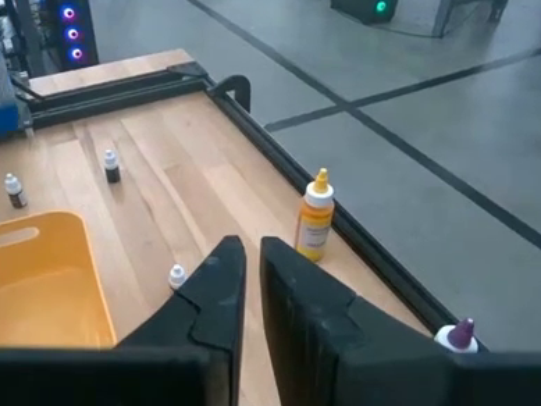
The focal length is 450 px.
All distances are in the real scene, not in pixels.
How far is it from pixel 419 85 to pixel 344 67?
0.457m

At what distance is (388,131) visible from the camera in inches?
90.91

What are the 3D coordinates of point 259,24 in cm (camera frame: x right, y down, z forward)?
(-9.1, -134.7, 339.5)

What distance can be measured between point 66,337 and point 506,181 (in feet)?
6.614

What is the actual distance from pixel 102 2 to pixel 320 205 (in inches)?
154.46

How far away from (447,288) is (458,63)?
6.235ft

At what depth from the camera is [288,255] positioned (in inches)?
3.75

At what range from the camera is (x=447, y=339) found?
35.4 cm

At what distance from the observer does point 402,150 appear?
2183 millimetres

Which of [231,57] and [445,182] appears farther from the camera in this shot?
[231,57]

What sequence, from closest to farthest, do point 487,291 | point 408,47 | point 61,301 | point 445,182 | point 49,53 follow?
point 61,301, point 487,291, point 445,182, point 49,53, point 408,47

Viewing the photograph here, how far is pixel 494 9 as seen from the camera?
3.543 meters

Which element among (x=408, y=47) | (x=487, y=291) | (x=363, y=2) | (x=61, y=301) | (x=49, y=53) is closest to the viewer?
(x=61, y=301)

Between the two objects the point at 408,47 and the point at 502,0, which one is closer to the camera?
the point at 408,47

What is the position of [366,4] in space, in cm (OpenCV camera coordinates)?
(71.4, -150.4, 351.8)

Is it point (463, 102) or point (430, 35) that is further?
point (430, 35)

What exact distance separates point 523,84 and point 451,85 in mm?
405

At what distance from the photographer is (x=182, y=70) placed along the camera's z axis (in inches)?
33.20

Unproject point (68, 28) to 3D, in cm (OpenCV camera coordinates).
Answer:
(-120.6, -104.9, 254.0)

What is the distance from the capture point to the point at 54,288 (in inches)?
18.06

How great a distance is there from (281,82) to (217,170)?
2.142 metres

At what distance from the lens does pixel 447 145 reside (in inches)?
87.90

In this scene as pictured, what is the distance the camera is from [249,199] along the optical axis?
1.974 ft
